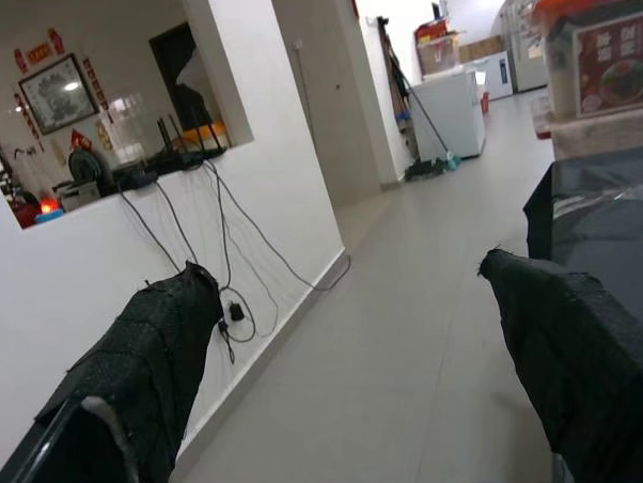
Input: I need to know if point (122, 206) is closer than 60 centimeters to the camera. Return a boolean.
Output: False
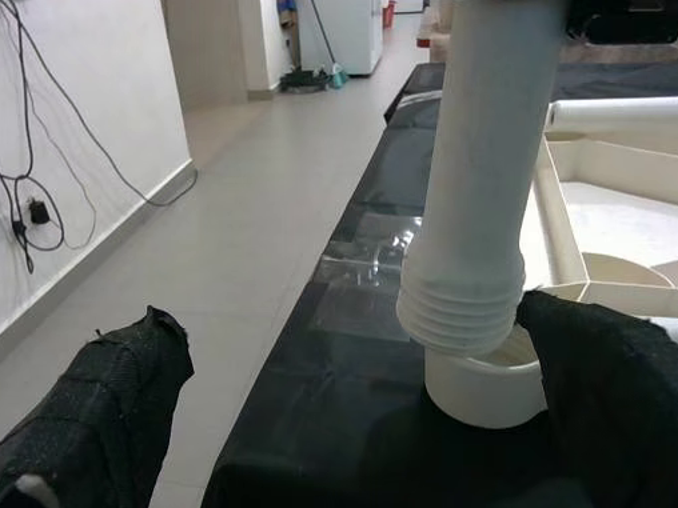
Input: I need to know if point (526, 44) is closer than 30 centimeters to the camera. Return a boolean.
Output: True
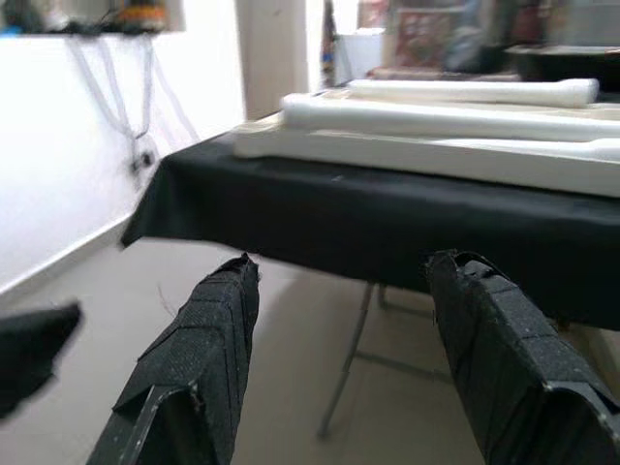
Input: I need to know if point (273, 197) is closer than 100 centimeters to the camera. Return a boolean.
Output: True
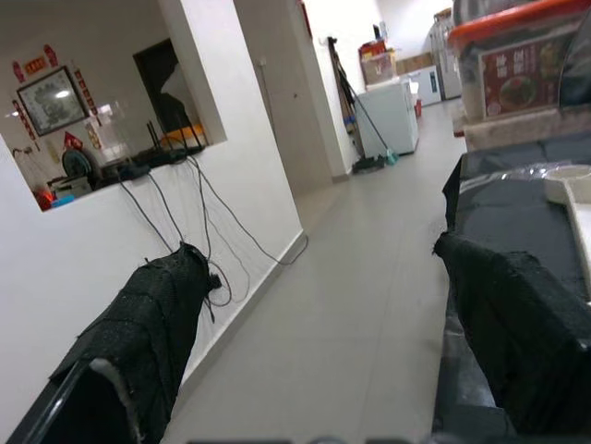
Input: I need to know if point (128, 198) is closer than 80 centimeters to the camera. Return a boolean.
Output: False
